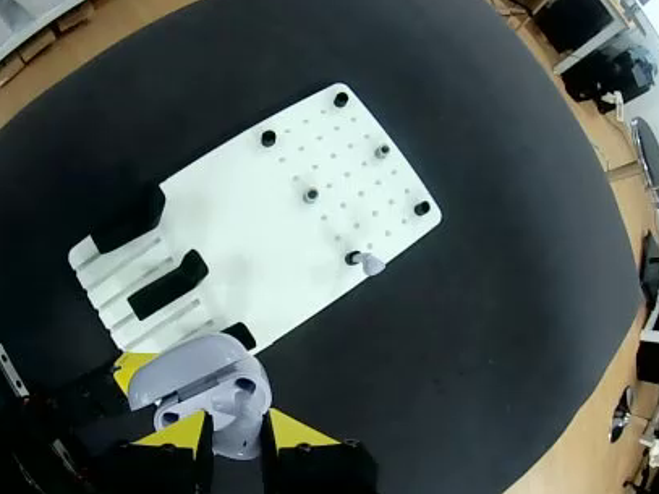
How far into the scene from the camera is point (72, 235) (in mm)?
235

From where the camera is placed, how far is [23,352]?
0.21 meters

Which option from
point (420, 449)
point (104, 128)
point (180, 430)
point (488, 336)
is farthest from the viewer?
point (488, 336)

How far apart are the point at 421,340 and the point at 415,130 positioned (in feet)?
0.65

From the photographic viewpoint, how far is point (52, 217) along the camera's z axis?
23.2 cm

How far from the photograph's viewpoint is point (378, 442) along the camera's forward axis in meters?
0.27

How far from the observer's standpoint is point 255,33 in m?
0.30

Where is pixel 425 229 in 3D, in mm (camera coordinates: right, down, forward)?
(86, -17, 300)

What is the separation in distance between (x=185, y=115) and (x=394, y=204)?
0.20 meters

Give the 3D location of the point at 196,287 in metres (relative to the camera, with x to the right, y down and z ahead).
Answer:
(-0.101, 0.030, 0.248)

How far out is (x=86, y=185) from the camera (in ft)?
0.80

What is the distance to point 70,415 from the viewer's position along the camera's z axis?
10.4 cm

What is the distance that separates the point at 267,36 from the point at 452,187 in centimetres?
23.6

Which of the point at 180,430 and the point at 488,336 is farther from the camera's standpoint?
the point at 488,336

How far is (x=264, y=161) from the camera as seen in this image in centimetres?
27.6

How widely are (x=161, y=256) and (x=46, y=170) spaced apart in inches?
6.12

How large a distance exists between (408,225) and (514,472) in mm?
322

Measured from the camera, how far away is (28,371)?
20.5 cm

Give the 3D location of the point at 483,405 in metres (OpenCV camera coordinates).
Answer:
(0.167, 0.152, 0.301)

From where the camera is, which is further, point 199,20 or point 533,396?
point 533,396

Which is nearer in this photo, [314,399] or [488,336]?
[314,399]

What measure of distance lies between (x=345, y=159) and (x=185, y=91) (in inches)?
6.28

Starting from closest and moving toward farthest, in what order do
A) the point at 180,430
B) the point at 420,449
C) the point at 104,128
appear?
the point at 180,430 < the point at 104,128 < the point at 420,449
